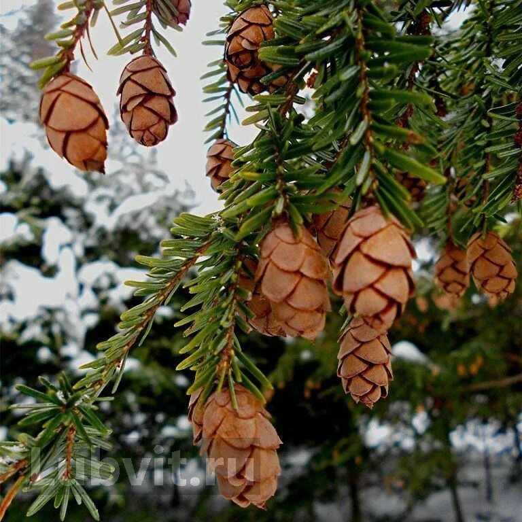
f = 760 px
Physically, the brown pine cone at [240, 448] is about 0.02 m in length.
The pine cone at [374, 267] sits 0.12 m from the camera.
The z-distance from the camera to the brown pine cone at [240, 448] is 0.14 m.
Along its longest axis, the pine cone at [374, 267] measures 0.02 m.
